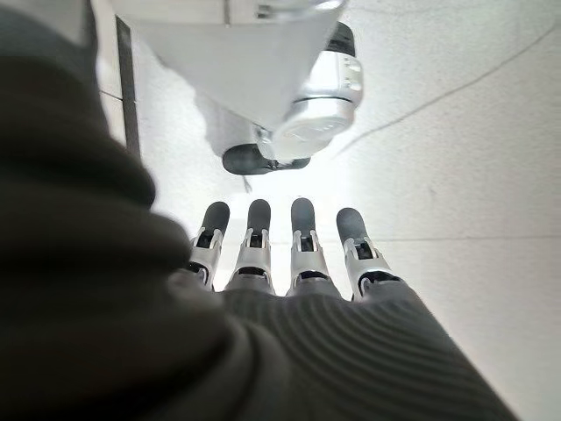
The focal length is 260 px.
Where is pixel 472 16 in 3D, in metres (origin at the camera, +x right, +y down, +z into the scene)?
(0.392, -0.359, 0.464)

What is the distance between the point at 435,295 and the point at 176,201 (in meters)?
0.582

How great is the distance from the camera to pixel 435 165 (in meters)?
0.510

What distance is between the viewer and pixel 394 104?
1.637ft

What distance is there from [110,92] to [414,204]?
22.91 inches

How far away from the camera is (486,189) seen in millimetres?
509

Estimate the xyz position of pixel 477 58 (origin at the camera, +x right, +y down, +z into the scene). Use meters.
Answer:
(0.405, -0.286, 0.475)

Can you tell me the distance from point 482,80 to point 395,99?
0.523ft

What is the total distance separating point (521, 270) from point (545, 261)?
0.173 feet

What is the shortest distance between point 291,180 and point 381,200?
0.610 feet

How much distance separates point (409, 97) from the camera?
0.495m

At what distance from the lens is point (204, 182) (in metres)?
0.551

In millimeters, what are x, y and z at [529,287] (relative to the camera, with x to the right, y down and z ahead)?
(564, 154, 532)

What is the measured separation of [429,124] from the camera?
1.639 feet

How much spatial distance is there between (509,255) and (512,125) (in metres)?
0.256

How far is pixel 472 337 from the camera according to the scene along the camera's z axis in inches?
21.95

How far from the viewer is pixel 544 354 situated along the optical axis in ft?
1.807

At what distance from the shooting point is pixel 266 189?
0.544 m
